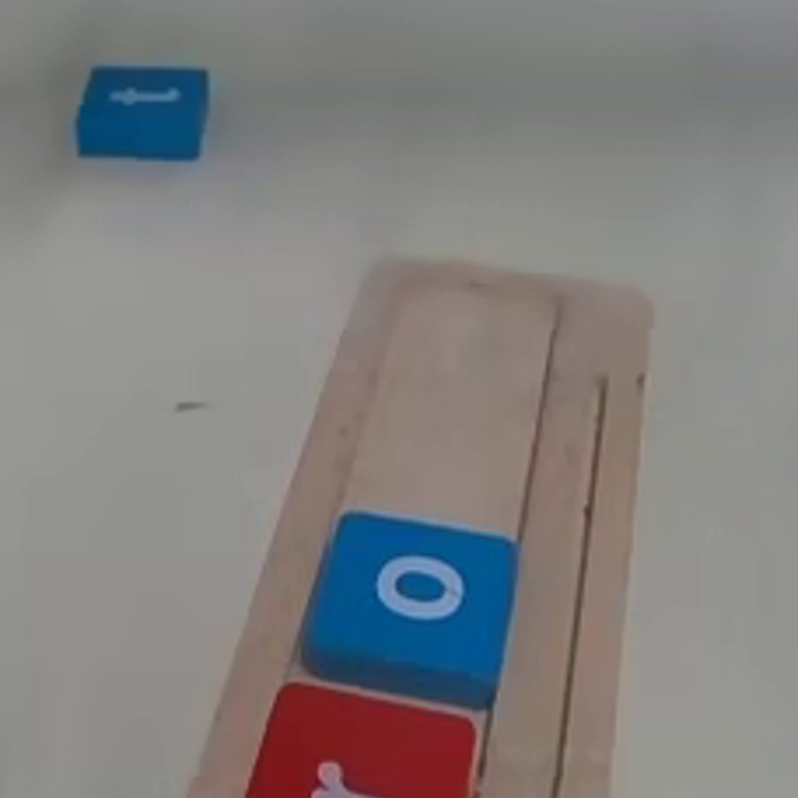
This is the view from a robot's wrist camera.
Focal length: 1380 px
If your backpack had only a little room left, which would be harder to squeeze in: the wooden tray at 484,390 or the blue tile at 414,600?
the wooden tray
Should the robot plan a wider path for the blue tile at 414,600 than for the wooden tray at 484,390?
no
